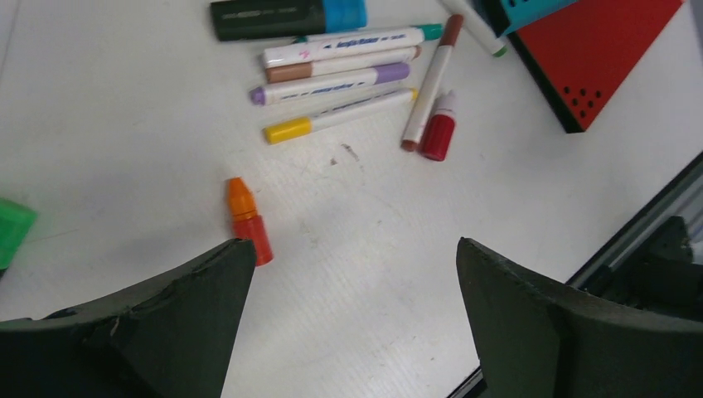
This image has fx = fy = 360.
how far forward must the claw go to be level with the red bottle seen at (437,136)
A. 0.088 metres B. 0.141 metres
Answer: B. 0.141 metres
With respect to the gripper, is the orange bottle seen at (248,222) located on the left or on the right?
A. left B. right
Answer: A. left
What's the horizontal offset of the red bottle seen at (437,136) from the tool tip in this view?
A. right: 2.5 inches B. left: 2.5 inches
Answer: A. right: 2.5 inches
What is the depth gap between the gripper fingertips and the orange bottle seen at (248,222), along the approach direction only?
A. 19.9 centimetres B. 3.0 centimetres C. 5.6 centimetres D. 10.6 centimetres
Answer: C. 5.6 centimetres
